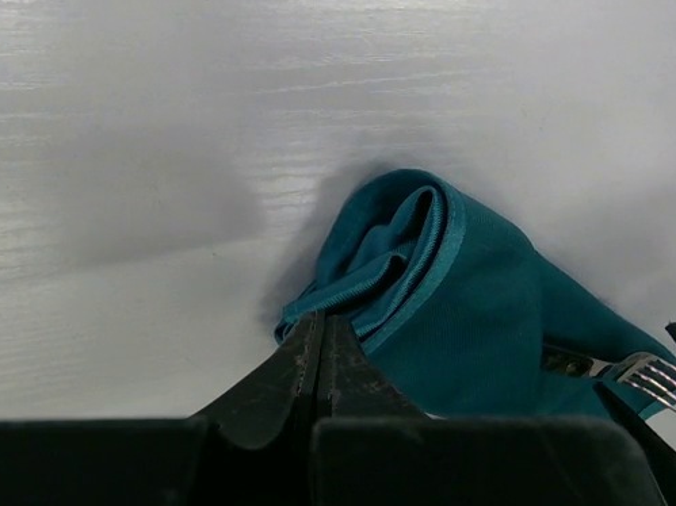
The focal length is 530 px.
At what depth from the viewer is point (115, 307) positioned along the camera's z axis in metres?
0.17

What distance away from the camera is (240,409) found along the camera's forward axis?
0.265 ft

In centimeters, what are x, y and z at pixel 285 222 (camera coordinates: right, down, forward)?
(-1.8, -1.0, 17.8)

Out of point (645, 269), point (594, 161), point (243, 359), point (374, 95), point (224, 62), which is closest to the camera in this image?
point (224, 62)

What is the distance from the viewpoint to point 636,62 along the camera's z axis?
201 mm

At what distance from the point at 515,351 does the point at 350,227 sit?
0.324 feet

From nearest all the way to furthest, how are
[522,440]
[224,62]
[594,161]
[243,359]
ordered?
[522,440] < [224,62] < [243,359] < [594,161]

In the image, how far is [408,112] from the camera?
0.577ft

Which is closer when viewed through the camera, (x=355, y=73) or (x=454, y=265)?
(x=355, y=73)

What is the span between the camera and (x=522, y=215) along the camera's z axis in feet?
0.71

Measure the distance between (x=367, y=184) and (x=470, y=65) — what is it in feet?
0.17

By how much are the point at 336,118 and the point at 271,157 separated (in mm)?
24

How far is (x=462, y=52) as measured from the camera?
6.82 inches

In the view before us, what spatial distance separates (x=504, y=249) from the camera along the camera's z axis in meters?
0.20

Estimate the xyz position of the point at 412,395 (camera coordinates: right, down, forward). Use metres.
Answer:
(0.032, 0.061, 0.224)

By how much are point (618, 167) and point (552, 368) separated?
0.318 feet

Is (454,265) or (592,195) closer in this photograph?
(454,265)

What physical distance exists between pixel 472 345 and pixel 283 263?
0.288 ft

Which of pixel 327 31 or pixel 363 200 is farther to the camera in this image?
pixel 363 200

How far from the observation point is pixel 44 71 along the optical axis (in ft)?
0.44

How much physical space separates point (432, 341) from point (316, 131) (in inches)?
3.76

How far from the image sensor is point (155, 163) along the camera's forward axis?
15.4cm

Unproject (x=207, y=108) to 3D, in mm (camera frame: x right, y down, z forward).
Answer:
(-37, -41, 152)
